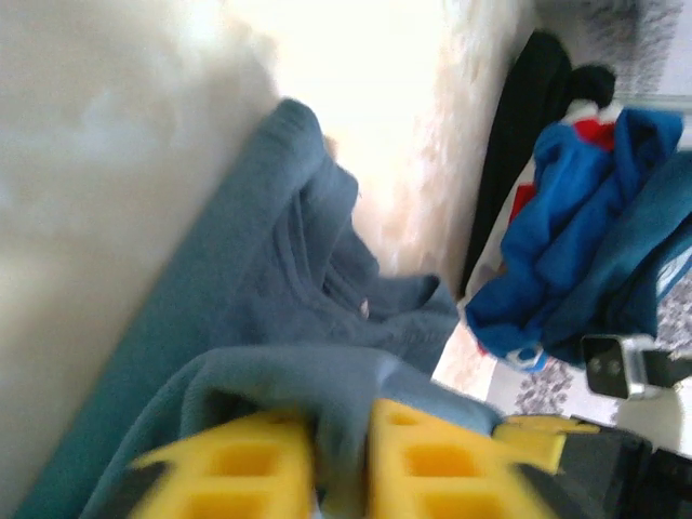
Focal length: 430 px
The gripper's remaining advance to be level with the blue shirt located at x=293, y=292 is 0.07 m.
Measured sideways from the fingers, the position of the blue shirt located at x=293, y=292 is 0.02 m left.
